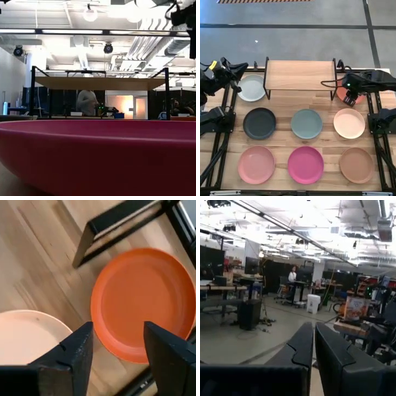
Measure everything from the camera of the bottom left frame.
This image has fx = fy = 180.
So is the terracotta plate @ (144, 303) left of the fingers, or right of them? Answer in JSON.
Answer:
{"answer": "right"}
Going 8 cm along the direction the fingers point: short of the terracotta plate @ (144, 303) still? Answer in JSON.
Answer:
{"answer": true}
